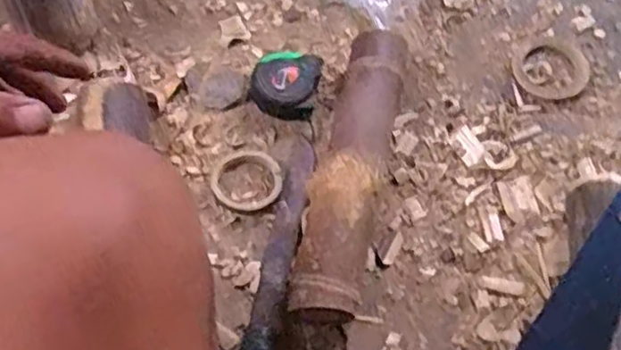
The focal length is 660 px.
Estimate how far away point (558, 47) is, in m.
0.809
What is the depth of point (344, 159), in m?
0.690
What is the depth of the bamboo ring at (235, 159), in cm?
74.8
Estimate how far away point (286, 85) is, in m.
0.769
